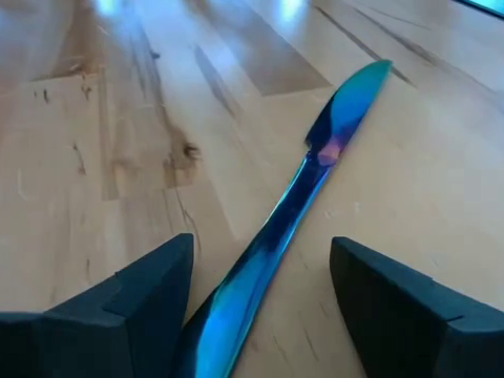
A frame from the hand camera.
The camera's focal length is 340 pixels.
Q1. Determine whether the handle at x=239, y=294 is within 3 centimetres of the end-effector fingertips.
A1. Yes

